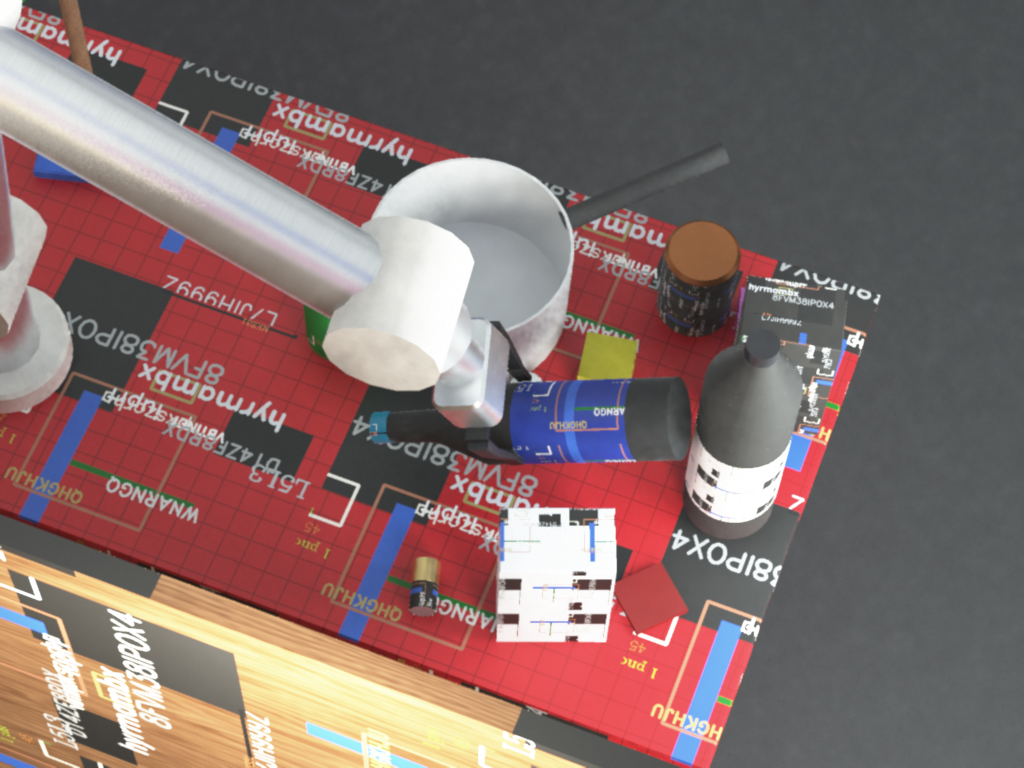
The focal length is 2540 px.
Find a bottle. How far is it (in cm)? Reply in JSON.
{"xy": [566, 422], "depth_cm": 230.3}
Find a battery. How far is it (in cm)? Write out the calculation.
Pixel: (424, 586)
Edges: (422, 615), (427, 557)
Size in pixels = sqrt((427 - 422)^2 + (615 - 557)^2) = 58 px
Actual size: about 5.6 cm
Distance from the camera = focal length * actual size / size in pixels = 2540 * 5.6 / 58 = 245.2 cm
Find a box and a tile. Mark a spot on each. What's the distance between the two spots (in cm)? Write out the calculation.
Box: at (555, 574), depth: about 223.7 cm
Tile: at (649, 598), depth: about 239.4 cm
Gap across the image: about 9.7 cm
Depth gap = 239.4 - 223.7 = 15.7 cm
Distance = sqrt(gap across the image^2 + depth gap^2) = sqrt(9.7^2 + 15.7^2) = 18.5 cm
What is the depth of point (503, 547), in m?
2.242
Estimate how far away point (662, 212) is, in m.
3.304
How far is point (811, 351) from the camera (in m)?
2.340
